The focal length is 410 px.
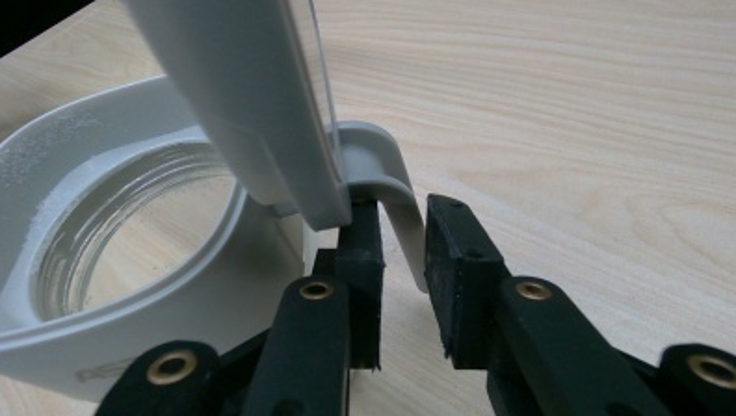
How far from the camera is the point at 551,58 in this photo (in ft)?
0.800

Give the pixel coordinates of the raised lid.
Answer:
(235, 82)

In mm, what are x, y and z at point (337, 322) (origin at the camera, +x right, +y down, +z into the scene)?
(-5, 17, 62)

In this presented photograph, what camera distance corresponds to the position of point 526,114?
221 mm

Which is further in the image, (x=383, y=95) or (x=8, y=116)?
(x=8, y=116)

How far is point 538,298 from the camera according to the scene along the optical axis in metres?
0.068

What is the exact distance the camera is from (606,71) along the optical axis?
0.228 metres

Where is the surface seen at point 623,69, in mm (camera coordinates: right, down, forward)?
(145, -79, 227)

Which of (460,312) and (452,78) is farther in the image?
(452,78)

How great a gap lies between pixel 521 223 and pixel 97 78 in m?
0.365

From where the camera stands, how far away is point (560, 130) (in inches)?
8.23

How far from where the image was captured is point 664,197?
0.175 meters

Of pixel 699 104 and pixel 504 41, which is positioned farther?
pixel 504 41

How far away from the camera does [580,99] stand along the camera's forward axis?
219 millimetres

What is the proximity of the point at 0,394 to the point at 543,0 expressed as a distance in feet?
1.259

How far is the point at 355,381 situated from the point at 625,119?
0.601ft

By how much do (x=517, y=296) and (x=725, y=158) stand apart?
18.0 centimetres

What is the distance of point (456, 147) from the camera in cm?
21.6
